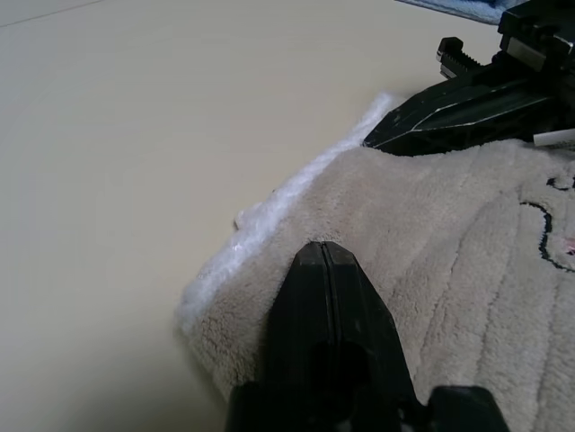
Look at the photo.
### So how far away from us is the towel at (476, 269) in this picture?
Approximately 6.2 in

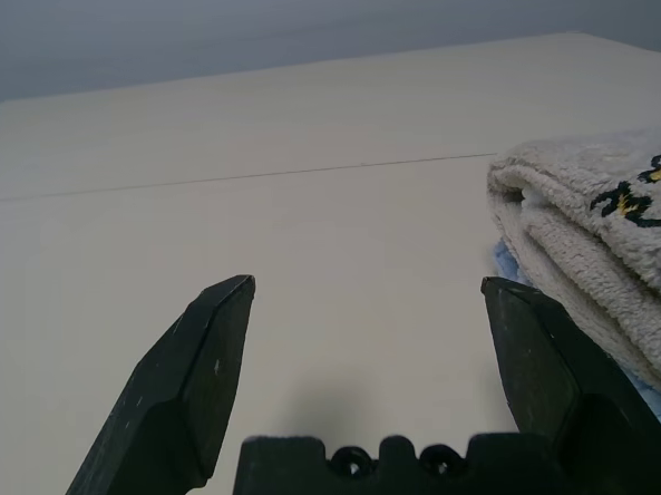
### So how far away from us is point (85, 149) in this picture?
Approximately 21.0 in

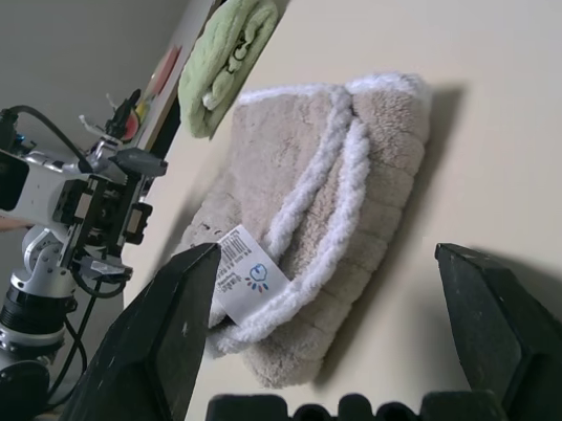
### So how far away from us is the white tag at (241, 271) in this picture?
Approximately 5.7 in

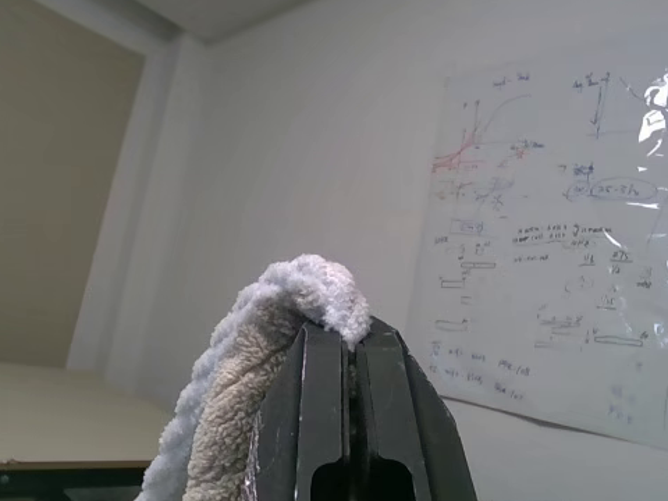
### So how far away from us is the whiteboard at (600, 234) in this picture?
Approximately 53.2 in

